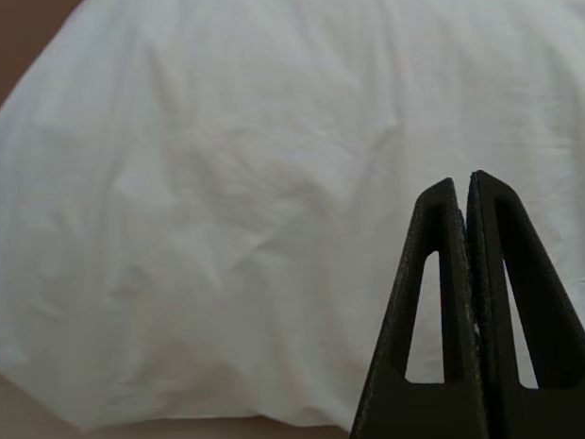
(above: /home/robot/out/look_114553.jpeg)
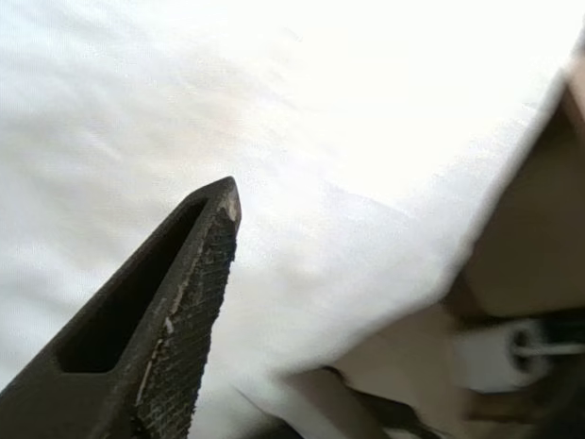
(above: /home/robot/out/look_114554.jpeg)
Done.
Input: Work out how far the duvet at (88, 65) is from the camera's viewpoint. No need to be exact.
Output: Its depth is about 0.30 metres.
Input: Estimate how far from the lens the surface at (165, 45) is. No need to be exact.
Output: The depth is 0.32 metres.
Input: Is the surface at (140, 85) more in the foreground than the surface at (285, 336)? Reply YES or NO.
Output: YES.
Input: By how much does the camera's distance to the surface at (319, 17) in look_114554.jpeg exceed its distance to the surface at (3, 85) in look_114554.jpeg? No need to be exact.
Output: Around 0.10 metres deeper.
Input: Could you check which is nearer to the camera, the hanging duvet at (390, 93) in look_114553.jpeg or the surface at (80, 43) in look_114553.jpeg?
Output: The nearer one is the hanging duvet at (390, 93) in look_114553.jpeg.
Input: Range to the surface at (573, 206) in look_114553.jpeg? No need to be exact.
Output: It's roughly 0.45 metres from the lens.
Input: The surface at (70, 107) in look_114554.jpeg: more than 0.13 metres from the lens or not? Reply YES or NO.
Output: YES.
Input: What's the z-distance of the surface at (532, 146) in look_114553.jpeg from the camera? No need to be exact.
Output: It's about 0.45 metres away.
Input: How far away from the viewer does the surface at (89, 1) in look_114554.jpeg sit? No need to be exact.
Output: 0.30 metres, roughly.
